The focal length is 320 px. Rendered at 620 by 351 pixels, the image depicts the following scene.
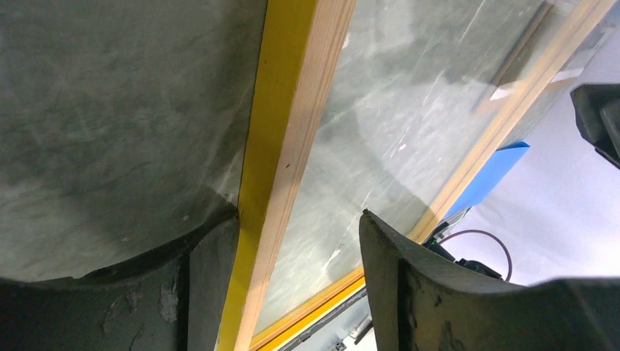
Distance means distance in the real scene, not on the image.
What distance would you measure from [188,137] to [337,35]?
59 millimetres

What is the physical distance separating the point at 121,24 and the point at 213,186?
0.069m

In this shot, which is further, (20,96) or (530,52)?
(530,52)

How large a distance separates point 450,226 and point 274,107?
74.6 centimetres

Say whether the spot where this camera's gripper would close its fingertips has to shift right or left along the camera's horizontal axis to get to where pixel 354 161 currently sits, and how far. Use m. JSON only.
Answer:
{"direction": "right", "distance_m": 0.034}

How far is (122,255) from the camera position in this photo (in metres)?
0.121

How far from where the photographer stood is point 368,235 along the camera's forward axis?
0.402ft

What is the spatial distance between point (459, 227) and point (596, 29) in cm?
58.6

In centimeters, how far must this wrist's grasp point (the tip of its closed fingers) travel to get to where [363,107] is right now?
6.5

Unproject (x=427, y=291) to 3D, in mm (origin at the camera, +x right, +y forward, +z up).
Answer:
(24, 64, -23)

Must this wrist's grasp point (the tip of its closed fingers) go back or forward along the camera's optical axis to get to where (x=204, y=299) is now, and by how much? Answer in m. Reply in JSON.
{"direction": "back", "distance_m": 0.044}

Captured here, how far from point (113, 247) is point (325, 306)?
34.1cm

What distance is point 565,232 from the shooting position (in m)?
0.705

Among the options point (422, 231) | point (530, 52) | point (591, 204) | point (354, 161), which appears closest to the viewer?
point (354, 161)

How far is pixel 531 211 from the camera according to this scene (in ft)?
2.441

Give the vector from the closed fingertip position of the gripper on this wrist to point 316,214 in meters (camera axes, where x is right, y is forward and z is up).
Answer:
(0.011, 0.064, -0.008)

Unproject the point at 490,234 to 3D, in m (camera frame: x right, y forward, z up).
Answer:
(0.476, 0.824, -0.149)

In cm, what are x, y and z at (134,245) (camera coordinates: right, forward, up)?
(-6.8, 12.2, -2.6)

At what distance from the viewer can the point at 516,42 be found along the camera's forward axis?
24.8cm

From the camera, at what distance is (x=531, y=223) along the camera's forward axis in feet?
2.458

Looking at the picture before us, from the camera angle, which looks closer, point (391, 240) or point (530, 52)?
point (391, 240)

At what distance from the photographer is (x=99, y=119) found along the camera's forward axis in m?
0.083

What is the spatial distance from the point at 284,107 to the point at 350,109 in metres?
0.058

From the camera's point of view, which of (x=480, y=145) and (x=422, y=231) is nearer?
(x=480, y=145)

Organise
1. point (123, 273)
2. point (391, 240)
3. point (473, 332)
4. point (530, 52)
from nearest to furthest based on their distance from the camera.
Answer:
point (473, 332) → point (123, 273) → point (391, 240) → point (530, 52)

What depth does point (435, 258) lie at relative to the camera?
0.088 m

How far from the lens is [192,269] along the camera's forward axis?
0.093 metres
